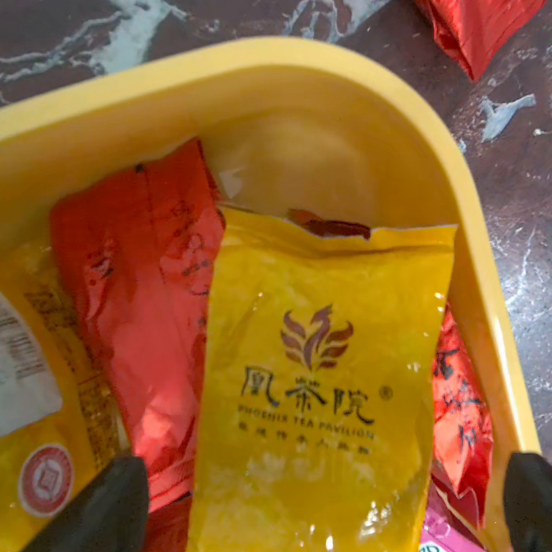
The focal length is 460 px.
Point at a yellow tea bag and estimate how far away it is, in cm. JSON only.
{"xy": [323, 309], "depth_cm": 9.8}
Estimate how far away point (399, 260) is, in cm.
9.7
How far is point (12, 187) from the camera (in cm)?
12.6
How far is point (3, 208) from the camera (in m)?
0.134
